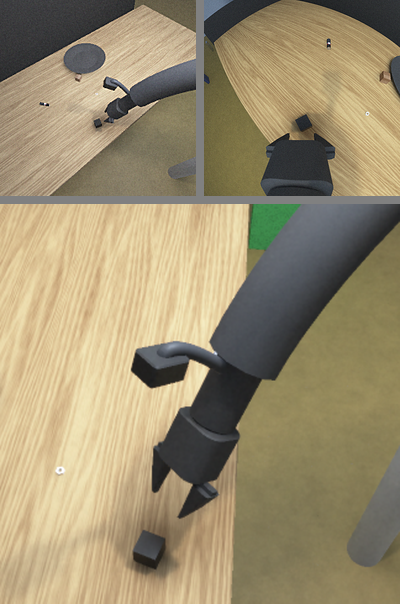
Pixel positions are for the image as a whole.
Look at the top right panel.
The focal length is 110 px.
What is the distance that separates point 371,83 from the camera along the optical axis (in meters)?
0.293

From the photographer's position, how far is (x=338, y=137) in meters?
0.251

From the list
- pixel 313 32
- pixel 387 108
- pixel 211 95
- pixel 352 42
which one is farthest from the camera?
pixel 211 95

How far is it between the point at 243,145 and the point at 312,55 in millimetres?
1097

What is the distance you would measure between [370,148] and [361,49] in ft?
1.110

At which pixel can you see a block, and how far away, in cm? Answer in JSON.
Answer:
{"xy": [385, 77], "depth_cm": 26.5}

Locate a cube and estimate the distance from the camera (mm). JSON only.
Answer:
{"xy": [303, 123], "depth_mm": 246}

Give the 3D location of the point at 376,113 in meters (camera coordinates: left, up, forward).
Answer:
(-0.205, -0.043, 0.259)

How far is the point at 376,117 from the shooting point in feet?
0.834

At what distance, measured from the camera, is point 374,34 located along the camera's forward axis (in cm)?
37.9

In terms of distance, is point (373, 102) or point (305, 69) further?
point (305, 69)

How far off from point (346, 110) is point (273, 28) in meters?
0.485

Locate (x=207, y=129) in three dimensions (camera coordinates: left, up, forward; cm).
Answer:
(130.4, -42.6, 108.6)

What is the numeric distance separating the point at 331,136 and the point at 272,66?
282mm

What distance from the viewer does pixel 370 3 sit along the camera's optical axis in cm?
34.7

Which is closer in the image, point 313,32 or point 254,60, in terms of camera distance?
point 254,60

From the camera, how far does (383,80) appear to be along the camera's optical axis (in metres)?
0.275

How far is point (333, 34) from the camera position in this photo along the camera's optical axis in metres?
0.389

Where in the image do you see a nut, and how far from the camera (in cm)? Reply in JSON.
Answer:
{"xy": [368, 113], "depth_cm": 25.8}

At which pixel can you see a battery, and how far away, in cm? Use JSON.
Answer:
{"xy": [328, 44], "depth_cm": 35.0}

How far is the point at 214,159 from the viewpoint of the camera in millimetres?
929
